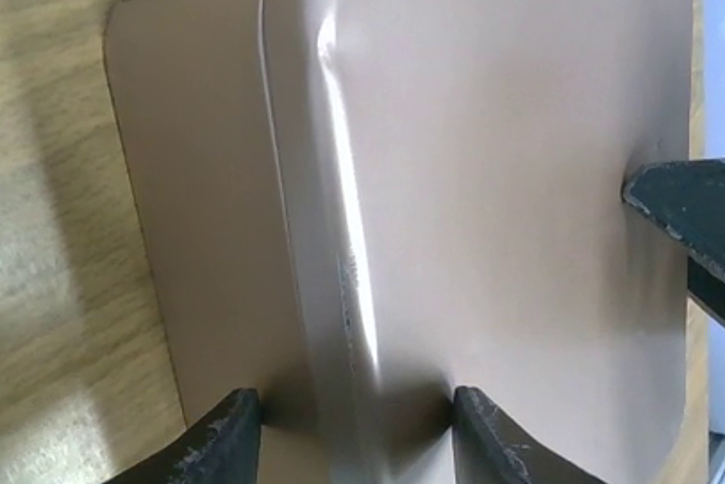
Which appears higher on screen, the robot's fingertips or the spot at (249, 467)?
The robot's fingertips
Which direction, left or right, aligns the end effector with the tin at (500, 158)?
Right
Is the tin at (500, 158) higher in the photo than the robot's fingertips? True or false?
True
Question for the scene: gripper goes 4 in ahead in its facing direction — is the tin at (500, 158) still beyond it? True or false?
False
